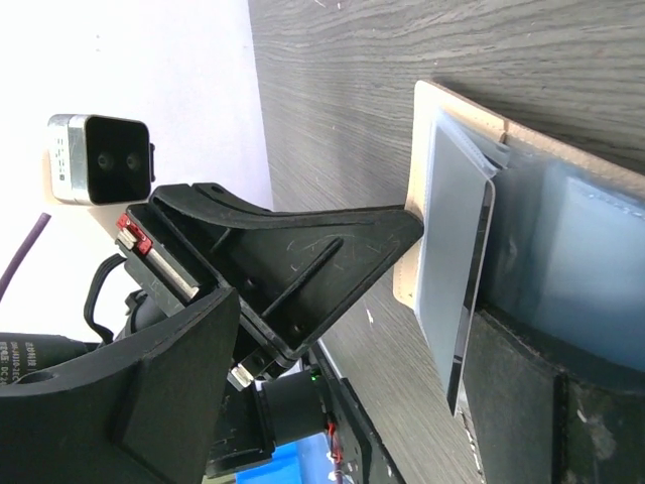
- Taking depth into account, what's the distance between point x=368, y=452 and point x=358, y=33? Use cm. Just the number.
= 30
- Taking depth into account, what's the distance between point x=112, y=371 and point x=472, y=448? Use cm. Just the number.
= 17
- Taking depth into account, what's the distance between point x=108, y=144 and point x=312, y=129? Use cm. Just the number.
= 16
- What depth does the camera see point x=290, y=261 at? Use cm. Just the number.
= 20
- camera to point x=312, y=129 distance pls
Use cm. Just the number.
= 34
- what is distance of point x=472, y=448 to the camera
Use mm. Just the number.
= 191
